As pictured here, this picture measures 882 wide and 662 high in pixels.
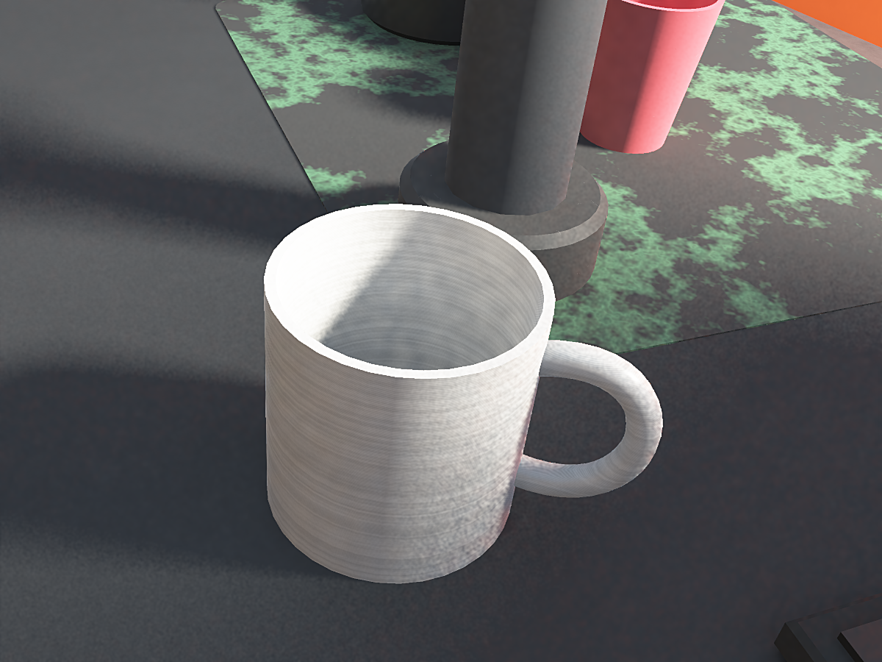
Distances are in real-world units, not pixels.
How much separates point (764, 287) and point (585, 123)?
14.1 centimetres

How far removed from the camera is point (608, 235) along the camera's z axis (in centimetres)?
43.7

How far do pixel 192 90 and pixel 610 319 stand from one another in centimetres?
26.1

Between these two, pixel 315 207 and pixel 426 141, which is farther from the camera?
pixel 426 141

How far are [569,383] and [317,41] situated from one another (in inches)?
12.19

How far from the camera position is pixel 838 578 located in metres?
0.299

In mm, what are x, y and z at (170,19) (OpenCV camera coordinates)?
(-161, -184, 575)

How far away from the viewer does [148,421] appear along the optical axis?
32.0cm

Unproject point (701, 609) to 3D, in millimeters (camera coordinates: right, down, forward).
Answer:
(76, 82, 285)

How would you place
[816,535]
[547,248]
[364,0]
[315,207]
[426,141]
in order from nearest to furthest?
[816,535] → [547,248] → [315,207] → [426,141] → [364,0]

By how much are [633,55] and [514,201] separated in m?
0.138

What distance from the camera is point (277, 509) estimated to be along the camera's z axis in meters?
0.289

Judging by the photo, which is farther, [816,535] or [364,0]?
[364,0]

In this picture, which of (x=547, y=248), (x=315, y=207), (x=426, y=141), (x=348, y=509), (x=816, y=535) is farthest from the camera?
(x=426, y=141)

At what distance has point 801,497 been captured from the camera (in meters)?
0.324

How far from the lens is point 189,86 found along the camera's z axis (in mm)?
511

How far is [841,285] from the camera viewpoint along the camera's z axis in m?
0.426

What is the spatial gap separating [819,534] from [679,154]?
0.250m

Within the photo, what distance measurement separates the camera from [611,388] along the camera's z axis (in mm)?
260

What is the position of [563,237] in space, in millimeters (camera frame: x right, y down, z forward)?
(47, -36, 370)

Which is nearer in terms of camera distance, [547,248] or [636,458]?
[636,458]

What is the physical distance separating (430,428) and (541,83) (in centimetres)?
15.5

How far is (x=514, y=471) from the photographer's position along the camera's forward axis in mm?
282
